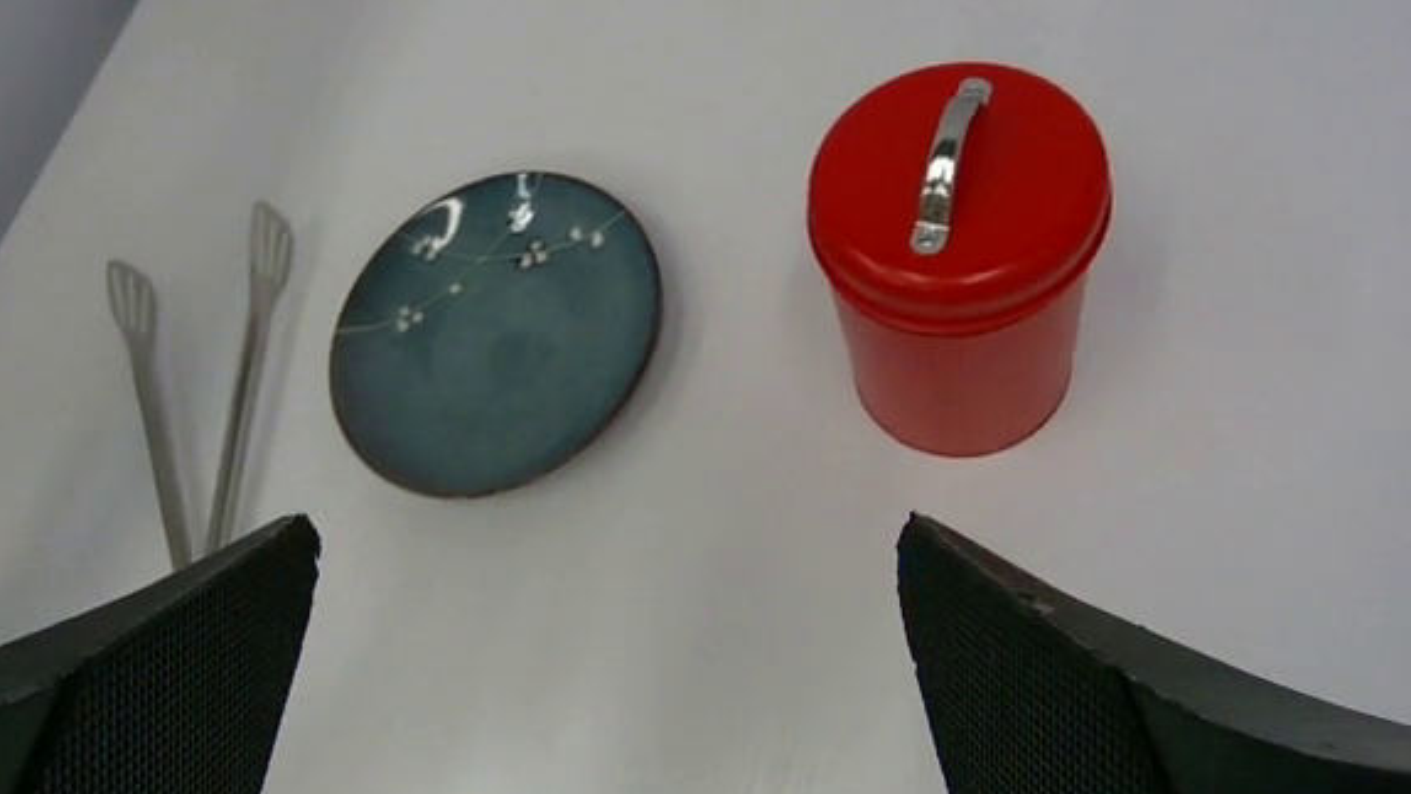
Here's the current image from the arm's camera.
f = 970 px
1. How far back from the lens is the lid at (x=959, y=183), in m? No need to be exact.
That's 0.34m.
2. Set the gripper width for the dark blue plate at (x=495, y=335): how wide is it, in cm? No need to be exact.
It measures about 21cm.
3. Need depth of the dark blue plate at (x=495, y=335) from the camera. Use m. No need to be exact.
It's about 0.58m away.
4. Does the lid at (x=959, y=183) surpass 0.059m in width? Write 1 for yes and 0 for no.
1
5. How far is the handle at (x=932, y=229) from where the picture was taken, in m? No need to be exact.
Around 0.34m.
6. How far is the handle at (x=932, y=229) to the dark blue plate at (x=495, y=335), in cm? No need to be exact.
They're about 31cm apart.
